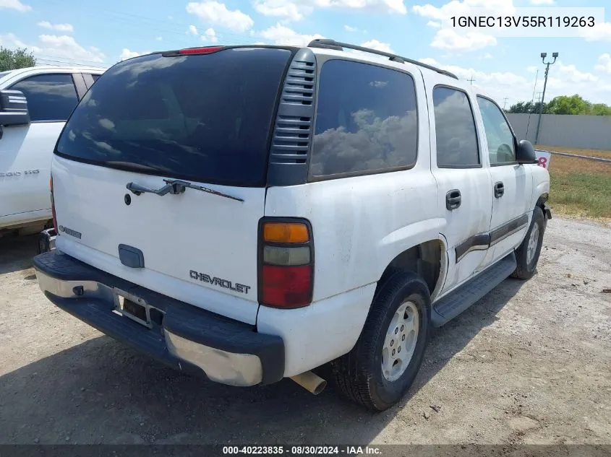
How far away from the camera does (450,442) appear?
2.66m

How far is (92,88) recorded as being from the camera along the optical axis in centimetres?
308

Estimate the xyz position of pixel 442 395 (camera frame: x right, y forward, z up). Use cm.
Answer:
(88, 308, -108)

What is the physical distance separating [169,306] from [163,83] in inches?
47.7

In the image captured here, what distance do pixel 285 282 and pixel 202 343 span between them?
17.6 inches

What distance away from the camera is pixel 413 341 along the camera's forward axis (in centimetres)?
301

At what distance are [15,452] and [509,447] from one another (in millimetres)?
2616

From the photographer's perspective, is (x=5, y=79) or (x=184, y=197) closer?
(x=184, y=197)

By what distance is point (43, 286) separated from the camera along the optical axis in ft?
9.33

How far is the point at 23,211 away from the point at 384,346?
4.20m

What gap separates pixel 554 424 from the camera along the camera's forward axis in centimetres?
284

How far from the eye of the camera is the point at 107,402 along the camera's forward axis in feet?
9.34

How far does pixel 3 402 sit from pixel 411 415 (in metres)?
2.43

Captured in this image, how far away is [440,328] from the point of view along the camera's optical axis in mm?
4074

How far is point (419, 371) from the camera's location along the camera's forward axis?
3.36 m

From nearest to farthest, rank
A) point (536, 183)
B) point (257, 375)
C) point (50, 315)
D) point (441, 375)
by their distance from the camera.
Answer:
point (257, 375) → point (441, 375) → point (50, 315) → point (536, 183)

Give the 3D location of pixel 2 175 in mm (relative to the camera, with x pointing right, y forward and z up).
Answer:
(-3073, 4832, 535)

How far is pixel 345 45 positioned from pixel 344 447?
7.19ft

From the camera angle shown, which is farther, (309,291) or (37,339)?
(37,339)

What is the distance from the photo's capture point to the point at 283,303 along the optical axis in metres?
2.06

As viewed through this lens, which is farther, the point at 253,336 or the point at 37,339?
the point at 37,339

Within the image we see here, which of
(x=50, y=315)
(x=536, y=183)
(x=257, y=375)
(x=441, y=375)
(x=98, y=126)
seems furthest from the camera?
(x=536, y=183)

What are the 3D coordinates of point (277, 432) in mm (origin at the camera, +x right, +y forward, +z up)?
(-157, 2648, -1134)
